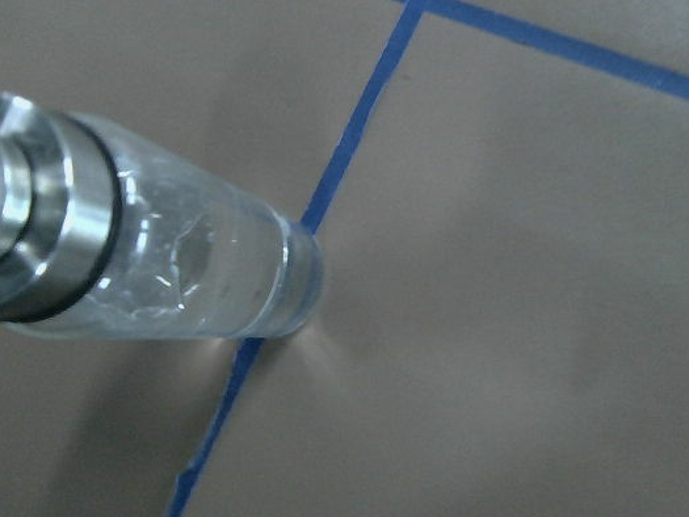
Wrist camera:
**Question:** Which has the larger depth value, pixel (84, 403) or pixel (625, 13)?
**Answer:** pixel (84, 403)

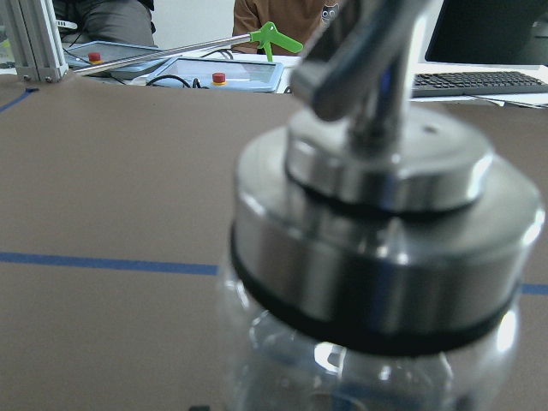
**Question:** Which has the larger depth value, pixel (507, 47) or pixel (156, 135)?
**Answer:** pixel (507, 47)

